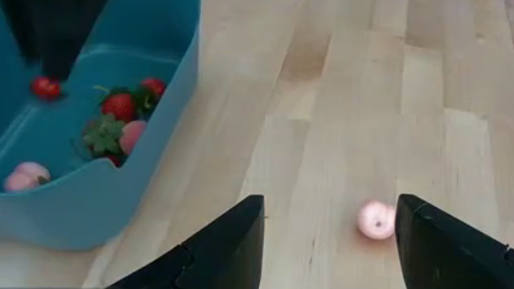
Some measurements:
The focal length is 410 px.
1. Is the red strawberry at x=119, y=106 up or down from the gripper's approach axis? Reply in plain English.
You'd move down.
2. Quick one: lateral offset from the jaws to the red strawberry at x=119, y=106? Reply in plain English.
My estimate is 17.8 cm to the left.
